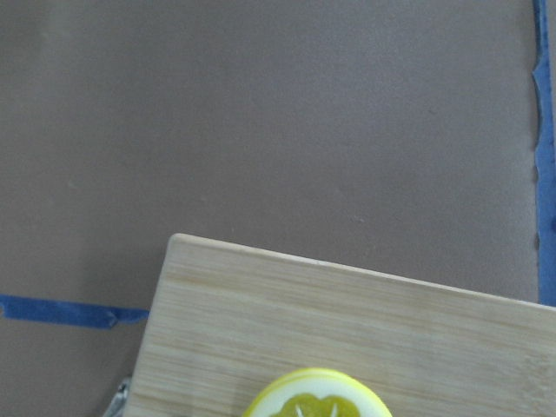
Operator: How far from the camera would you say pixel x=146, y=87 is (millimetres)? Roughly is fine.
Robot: 207 mm.
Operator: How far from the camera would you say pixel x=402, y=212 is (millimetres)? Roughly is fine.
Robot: 191 mm.
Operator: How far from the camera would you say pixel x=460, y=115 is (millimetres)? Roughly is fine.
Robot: 202 mm.
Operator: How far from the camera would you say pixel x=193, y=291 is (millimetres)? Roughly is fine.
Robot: 161 mm.
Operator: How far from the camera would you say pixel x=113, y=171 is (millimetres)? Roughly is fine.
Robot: 197 mm.
